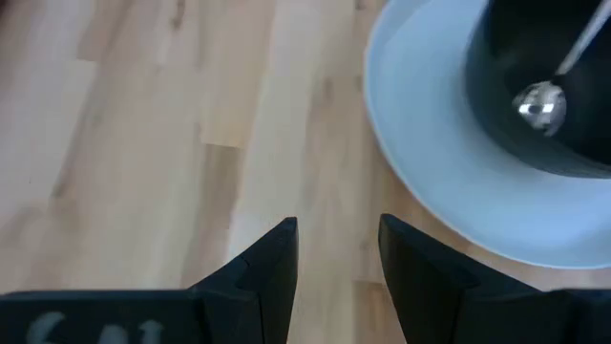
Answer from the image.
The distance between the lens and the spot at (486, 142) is 9.5 inches.
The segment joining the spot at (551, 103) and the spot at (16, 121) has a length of 16.1 inches.
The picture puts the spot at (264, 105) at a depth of 9.7 inches.
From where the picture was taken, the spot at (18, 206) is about 8.6 inches away.
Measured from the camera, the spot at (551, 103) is 9.2 inches away.
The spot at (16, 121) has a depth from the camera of 9.2 inches.
